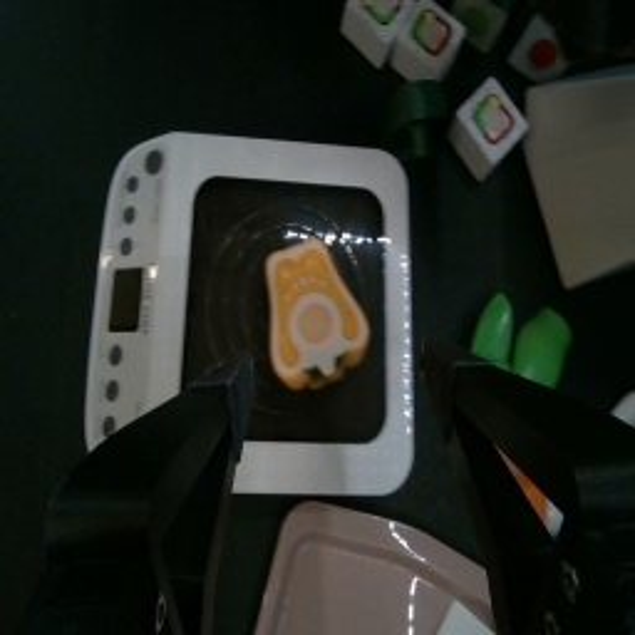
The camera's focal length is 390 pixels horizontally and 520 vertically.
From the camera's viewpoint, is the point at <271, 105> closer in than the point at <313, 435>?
Nope

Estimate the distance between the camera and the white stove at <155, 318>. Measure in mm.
220 millimeters

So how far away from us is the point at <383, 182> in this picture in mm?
251 millimeters

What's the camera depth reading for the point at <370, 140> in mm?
281 millimeters

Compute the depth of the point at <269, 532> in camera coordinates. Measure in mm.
237 millimeters

